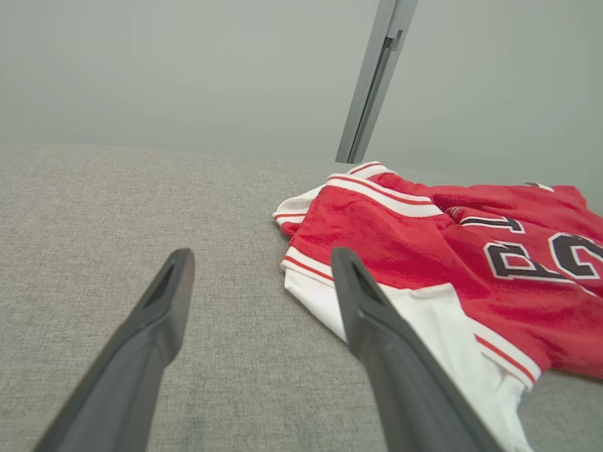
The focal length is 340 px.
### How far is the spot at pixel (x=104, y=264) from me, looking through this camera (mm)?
211 mm, roughly.

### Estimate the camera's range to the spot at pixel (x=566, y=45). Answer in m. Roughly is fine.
Somewhere near 0.71 m.

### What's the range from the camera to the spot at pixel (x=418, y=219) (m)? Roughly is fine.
0.26 m.

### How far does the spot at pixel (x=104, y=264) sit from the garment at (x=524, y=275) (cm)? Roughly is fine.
I get 27 cm.

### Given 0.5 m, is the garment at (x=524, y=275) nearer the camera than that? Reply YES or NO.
YES

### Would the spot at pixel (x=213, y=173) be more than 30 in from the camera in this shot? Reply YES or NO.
NO

